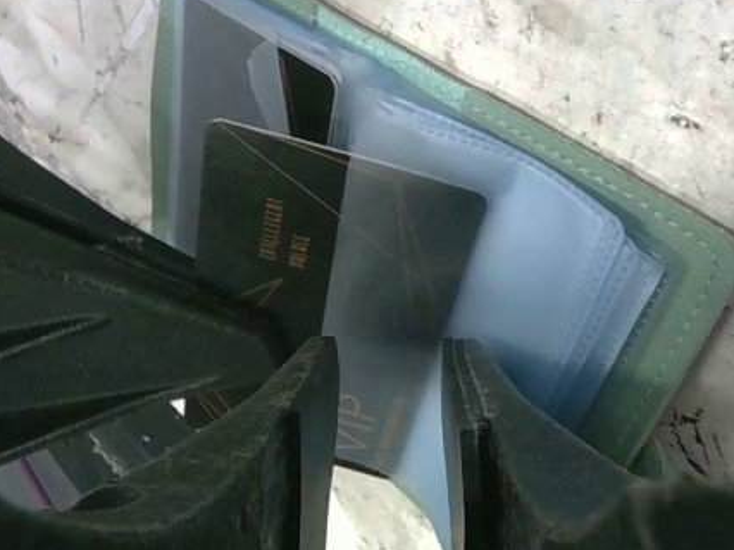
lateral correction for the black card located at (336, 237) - left
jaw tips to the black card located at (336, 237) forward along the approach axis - 0.8 in
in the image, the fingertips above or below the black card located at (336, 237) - below
